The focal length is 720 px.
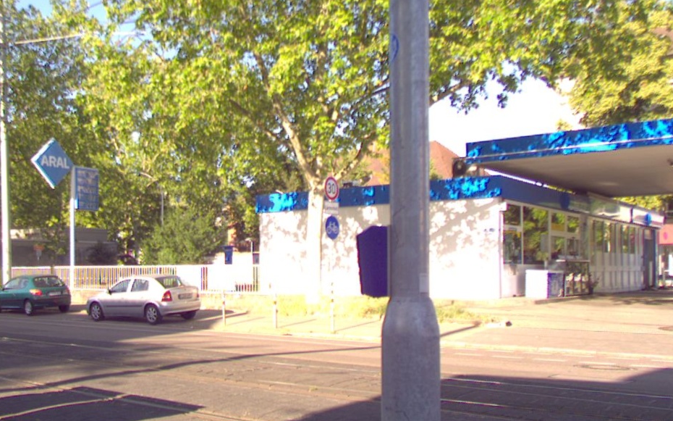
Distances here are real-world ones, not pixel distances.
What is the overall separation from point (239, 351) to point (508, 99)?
12841 millimetres

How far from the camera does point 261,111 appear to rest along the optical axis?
23.5 metres

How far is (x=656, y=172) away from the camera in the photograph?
28316mm

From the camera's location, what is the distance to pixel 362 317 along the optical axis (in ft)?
65.9

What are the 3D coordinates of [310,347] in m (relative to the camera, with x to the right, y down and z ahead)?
(-0.52, 2.57, 13.96)

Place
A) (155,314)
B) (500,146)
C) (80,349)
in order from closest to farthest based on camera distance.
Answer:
(80,349) → (155,314) → (500,146)

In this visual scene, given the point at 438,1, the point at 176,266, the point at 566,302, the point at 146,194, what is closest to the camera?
the point at 438,1

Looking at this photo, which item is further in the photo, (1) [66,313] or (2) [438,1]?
(1) [66,313]

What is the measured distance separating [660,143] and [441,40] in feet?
69.6

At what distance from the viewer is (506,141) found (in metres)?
23.7

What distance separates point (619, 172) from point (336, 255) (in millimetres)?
10338

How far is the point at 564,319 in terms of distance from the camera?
19.3 metres

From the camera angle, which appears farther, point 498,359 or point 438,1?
point 498,359

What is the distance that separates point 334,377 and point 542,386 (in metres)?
2.38

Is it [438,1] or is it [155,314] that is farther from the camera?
[155,314]

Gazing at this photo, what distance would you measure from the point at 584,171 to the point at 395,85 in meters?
26.7

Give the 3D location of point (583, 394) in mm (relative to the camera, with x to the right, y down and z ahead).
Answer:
(2609, 1933, 8208)

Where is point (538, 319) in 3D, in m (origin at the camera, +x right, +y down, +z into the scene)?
(5.08, 2.74, 19.58)

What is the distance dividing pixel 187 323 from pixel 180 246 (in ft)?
35.2

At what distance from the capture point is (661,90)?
174ft

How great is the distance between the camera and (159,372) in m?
9.27

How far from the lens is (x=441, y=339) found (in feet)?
53.6

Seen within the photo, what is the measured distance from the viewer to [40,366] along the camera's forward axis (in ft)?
31.7
